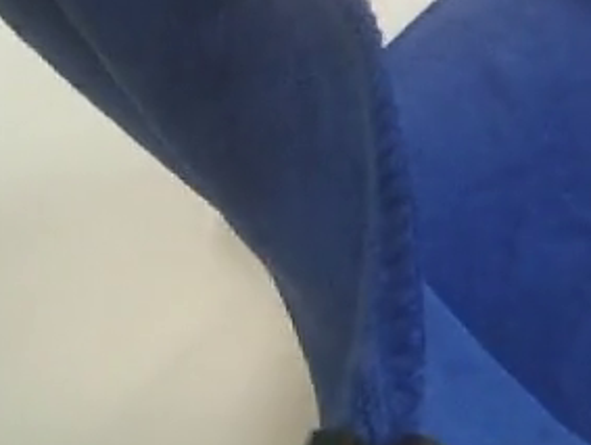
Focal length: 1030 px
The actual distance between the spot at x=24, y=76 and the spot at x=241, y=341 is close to 21.7 cm.
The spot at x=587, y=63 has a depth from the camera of 48.9 cm.
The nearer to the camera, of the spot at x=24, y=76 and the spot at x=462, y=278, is the spot at x=462, y=278.
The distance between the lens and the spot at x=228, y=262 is 49.9 cm.
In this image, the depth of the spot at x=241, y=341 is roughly 47.8 cm.
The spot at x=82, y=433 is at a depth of 47.9 cm.
